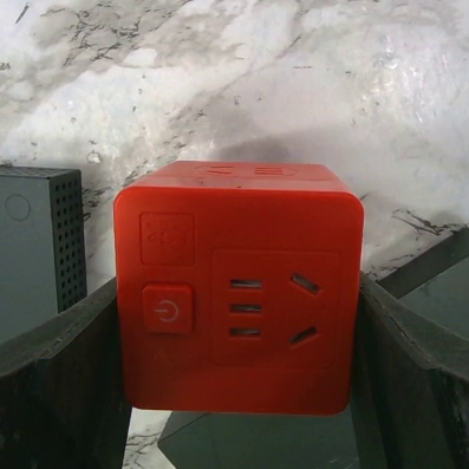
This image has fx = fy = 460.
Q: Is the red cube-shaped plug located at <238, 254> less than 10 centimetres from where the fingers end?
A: Yes
